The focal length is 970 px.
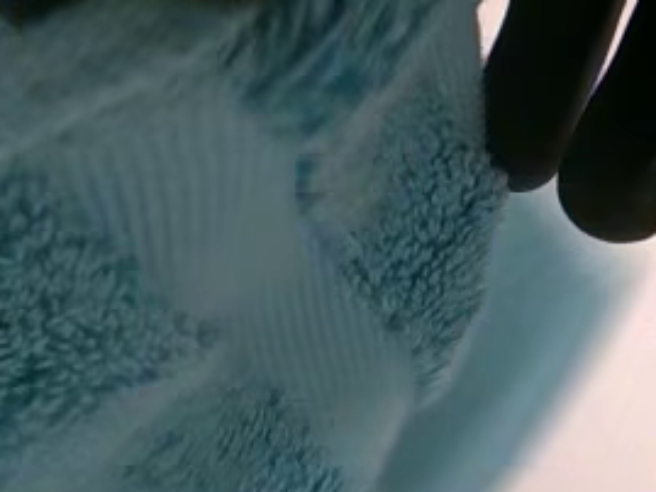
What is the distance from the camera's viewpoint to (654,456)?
29.9 cm

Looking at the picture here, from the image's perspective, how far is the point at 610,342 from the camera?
0.31 meters

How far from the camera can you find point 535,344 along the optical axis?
0.956ft

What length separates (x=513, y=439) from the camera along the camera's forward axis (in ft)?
0.89
